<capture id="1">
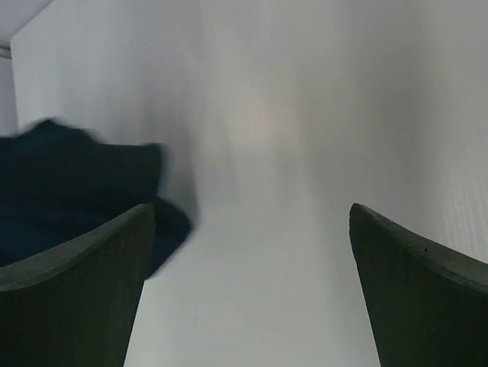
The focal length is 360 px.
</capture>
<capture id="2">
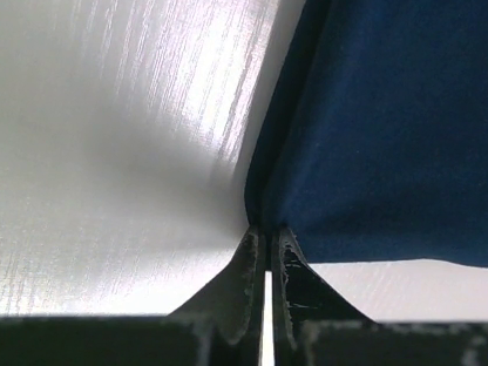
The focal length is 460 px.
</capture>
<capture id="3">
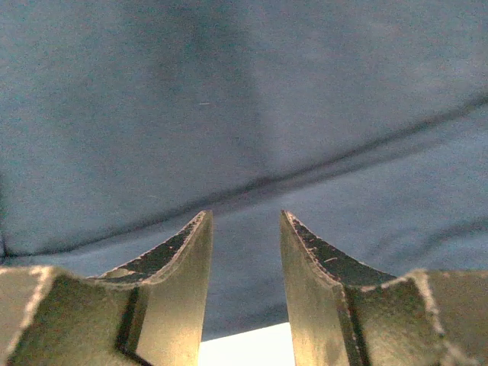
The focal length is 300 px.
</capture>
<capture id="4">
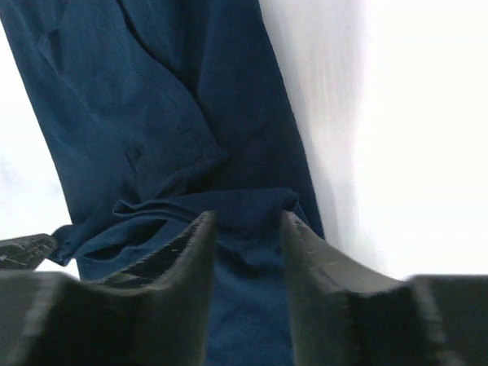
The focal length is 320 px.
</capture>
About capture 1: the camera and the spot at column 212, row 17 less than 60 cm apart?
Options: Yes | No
Yes
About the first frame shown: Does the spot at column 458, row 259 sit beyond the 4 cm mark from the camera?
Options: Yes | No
Yes
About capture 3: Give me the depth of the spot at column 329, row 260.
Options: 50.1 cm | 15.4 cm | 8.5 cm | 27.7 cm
8.5 cm
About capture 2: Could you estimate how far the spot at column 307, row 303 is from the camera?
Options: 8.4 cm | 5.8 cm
8.4 cm
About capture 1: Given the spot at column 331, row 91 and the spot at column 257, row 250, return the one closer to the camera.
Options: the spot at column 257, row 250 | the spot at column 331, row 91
the spot at column 331, row 91
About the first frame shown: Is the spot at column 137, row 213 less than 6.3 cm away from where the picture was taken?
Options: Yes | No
No
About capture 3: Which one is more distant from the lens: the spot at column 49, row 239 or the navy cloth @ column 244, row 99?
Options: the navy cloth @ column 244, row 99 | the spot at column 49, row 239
the spot at column 49, row 239
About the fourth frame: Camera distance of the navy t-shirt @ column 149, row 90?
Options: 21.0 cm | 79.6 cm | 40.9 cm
21.0 cm
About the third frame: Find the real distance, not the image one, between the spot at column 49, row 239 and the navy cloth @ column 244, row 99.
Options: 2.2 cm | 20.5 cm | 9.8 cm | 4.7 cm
20.5 cm
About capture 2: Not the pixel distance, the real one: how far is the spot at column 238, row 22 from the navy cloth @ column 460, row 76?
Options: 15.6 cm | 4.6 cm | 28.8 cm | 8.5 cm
8.5 cm
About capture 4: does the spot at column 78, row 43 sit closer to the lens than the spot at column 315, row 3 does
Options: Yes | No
No
